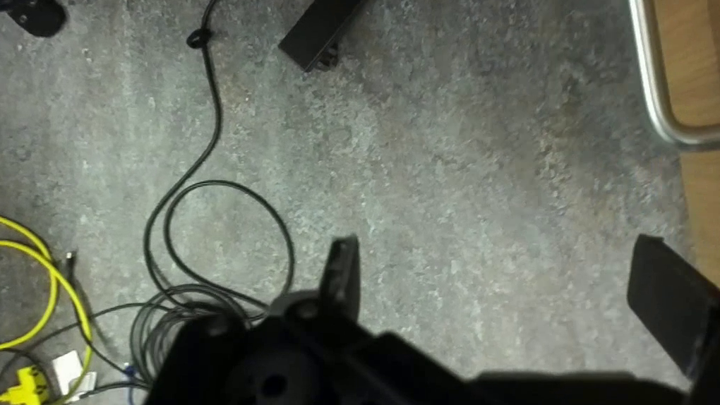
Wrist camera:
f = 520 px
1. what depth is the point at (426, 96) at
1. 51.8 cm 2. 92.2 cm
2.
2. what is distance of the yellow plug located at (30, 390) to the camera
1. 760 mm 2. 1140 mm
2.
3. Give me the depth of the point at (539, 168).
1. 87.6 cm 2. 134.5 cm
1.
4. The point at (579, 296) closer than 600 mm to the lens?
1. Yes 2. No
2.
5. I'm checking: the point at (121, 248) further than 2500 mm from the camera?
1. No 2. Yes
1.
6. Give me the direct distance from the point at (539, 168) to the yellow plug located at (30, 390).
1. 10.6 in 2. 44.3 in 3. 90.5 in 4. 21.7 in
2.
